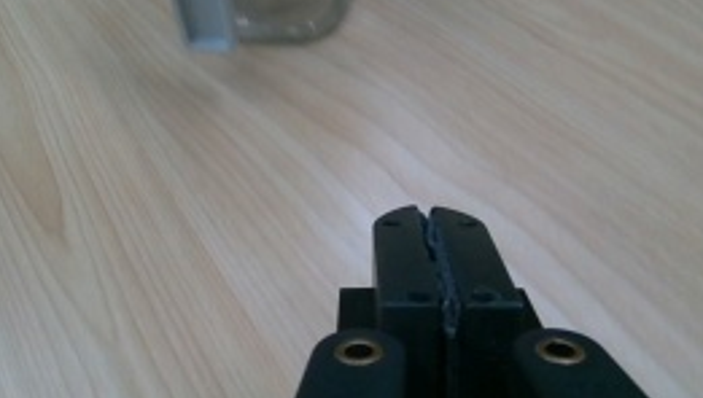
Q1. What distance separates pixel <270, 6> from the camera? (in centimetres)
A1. 28.6

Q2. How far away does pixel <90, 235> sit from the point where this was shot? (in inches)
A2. 8.1

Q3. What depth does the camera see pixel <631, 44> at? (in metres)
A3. 0.255

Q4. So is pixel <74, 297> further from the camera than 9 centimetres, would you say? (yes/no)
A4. Yes

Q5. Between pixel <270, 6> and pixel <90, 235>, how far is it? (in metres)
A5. 0.143

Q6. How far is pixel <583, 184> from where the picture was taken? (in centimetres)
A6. 20.6

